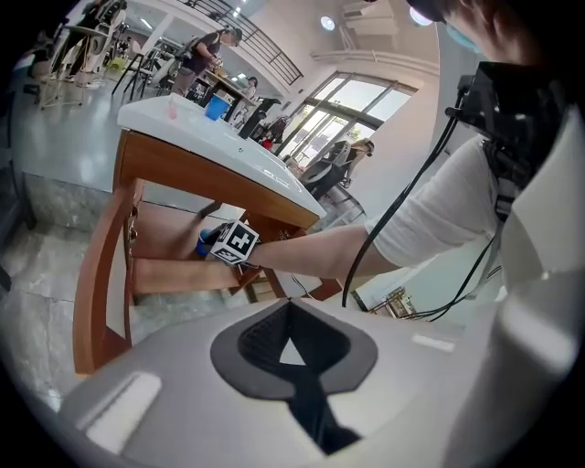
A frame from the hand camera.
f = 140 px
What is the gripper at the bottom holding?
It doesn't appear to be holding anything.
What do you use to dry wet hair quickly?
A hair dryer
Checking: how far is the spot at (353, 283) from my camera right now? Answer in centimetres.
213 centimetres
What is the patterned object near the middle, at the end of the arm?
A black-and-white marker cube
Who's farther from the camera here, the spot at (384, 148) or the spot at (283, 227)?
The spot at (384, 148)
Would the spot seen at (206, 242) be farther from the viewpoint than the spot at (237, 186)? True or false?
True
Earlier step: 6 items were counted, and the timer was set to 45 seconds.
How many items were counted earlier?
6 items
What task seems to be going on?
A person is reaching toward an open wooden drawer with a device at their hand.
